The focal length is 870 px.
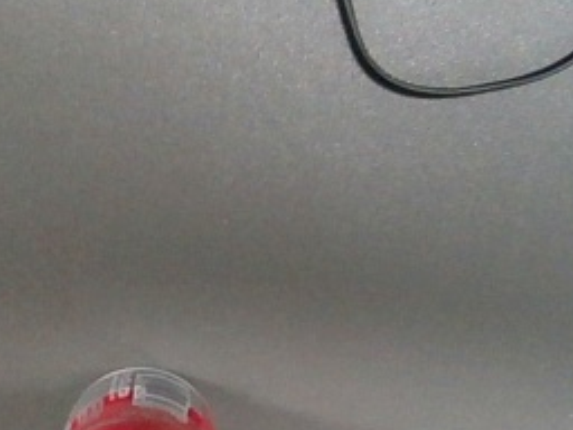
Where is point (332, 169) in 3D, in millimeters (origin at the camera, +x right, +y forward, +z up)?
(14, 297, 14)

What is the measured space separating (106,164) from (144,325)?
55mm

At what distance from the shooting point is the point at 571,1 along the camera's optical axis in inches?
12.09

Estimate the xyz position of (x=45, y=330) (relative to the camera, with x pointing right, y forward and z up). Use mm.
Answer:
(-81, 283, -38)

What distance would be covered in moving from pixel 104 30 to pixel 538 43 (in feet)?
0.463

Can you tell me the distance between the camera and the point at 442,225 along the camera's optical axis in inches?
11.92

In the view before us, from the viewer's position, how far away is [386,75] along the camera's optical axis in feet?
0.974

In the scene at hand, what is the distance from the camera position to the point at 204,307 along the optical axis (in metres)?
0.291

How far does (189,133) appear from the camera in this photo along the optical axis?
28.9 centimetres

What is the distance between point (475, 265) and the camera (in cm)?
30.5

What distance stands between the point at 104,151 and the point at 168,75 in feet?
0.106

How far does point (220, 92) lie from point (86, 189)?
0.177ft

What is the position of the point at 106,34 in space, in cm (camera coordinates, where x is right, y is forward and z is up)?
(-5.9, 28.4, 5.8)

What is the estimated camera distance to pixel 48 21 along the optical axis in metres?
0.281

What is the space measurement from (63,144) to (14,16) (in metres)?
0.043

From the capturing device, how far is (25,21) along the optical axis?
28.0 centimetres

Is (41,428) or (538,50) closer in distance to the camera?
(41,428)

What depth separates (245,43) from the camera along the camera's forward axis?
29.1 centimetres

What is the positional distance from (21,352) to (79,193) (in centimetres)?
5.8
